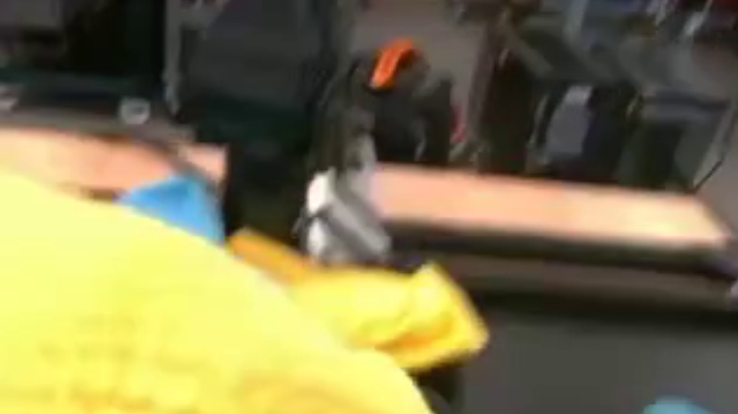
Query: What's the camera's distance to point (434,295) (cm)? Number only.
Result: 41.5
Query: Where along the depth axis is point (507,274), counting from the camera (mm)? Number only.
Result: 515
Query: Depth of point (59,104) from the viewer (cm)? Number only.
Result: 254.4
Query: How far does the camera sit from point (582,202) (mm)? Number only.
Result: 648
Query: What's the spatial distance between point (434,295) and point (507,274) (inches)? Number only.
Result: 4.5
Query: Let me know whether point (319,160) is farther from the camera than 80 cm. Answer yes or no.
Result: No.
